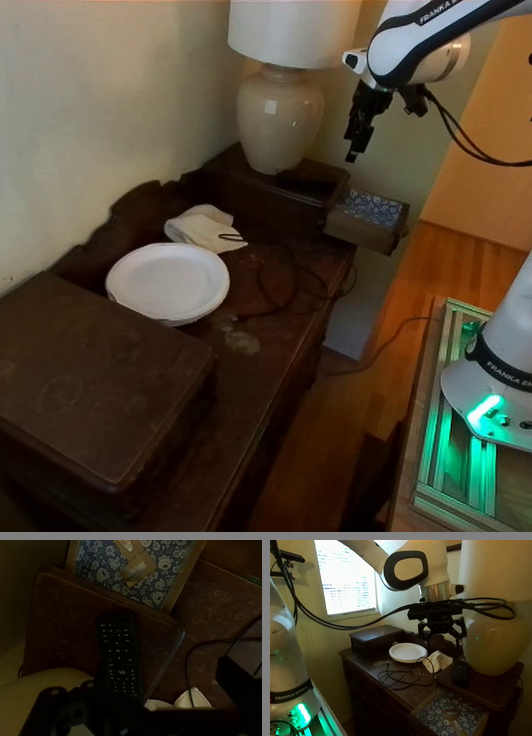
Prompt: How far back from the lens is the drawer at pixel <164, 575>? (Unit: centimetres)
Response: ~33.4cm

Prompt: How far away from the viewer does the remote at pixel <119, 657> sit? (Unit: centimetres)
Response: ~28.7cm

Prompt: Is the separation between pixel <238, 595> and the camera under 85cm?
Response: Yes

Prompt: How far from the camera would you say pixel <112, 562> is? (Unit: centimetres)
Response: ~33.7cm

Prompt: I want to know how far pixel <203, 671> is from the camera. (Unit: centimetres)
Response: ~44.2cm

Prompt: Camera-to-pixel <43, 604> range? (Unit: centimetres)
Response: ~30.4cm

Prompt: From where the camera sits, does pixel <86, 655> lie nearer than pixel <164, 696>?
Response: Yes

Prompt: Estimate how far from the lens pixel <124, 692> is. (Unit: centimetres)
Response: ~31.4cm

